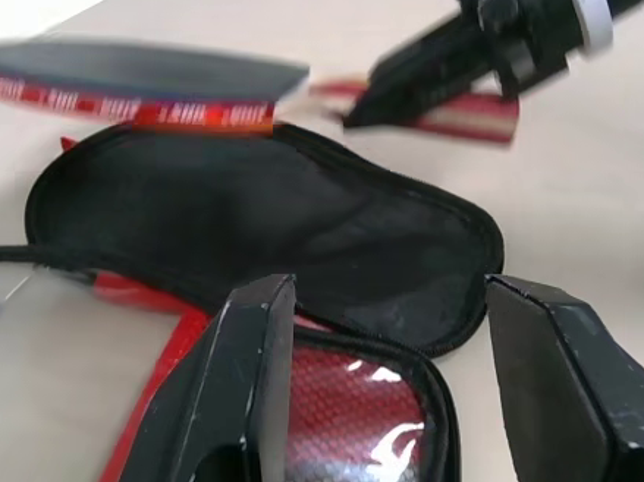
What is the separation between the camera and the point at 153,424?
0.066m

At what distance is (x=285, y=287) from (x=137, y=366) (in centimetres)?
18.4

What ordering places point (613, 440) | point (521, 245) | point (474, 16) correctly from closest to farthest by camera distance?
point (613, 440), point (474, 16), point (521, 245)

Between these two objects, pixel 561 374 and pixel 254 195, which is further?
pixel 254 195

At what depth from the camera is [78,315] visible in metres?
0.278

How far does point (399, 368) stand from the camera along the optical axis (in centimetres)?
23.7

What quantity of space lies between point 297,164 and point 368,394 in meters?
0.181

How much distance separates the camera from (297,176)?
0.361 meters

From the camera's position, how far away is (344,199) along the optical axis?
0.344m

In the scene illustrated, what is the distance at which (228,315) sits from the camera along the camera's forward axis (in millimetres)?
79

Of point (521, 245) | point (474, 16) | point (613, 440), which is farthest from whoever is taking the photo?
point (521, 245)

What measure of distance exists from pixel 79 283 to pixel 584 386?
0.276 metres

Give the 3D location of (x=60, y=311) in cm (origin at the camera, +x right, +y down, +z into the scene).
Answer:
(-12.6, 3.4, 28.1)

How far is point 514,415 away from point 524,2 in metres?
0.176

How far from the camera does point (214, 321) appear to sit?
0.263 ft

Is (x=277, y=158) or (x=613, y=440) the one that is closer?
(x=613, y=440)

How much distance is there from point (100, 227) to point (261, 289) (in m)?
0.259

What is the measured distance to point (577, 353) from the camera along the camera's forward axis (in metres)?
0.070

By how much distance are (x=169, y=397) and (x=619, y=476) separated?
0.052 metres

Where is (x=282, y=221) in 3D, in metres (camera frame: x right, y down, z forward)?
(-0.022, -0.011, 0.329)

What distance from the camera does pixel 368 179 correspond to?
353mm

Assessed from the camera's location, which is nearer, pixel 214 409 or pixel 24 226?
pixel 214 409

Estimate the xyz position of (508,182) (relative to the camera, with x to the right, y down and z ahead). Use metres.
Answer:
(0.113, -0.036, 0.348)
